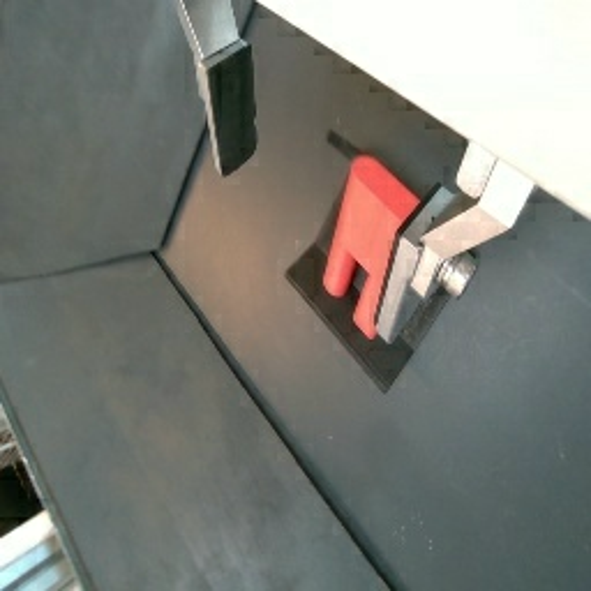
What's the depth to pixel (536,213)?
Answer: Measured from the camera, pixel (536,213) is 26.5 cm away.
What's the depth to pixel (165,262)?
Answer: Measured from the camera, pixel (165,262) is 46.5 cm away.
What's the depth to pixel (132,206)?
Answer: Measured from the camera, pixel (132,206) is 43.3 cm away.
